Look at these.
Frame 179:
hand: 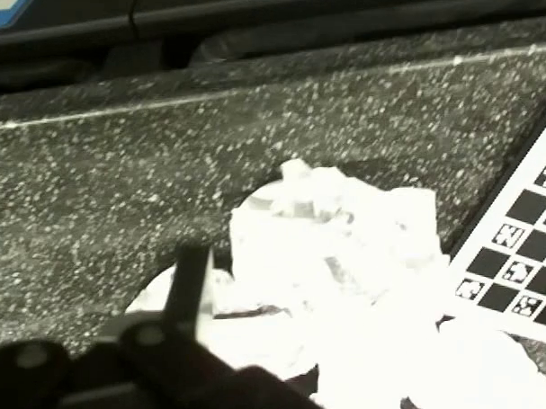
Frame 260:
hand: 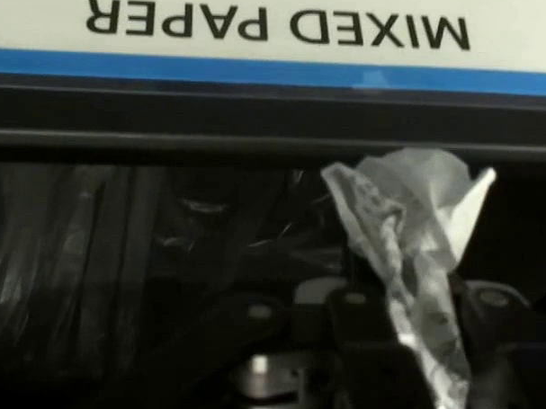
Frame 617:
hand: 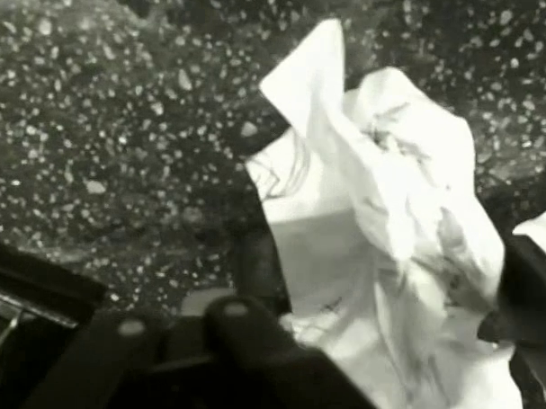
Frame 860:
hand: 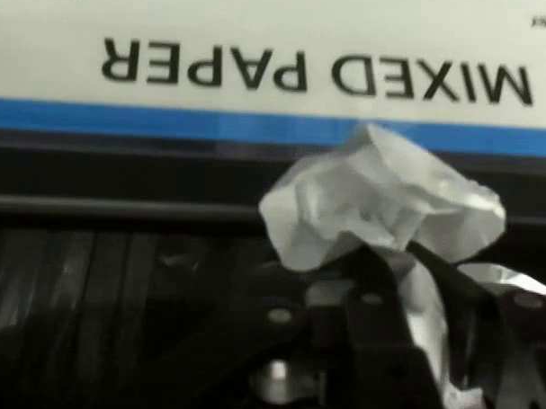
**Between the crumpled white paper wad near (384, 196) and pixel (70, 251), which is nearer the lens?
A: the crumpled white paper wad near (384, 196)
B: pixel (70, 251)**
A

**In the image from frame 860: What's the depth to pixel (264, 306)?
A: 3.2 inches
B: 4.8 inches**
B

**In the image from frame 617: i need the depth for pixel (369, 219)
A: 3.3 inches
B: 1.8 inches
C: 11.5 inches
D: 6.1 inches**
D

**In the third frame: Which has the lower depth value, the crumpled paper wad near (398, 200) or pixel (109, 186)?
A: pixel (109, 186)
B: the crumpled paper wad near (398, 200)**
B

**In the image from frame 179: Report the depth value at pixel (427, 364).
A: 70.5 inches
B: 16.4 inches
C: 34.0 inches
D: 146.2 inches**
B

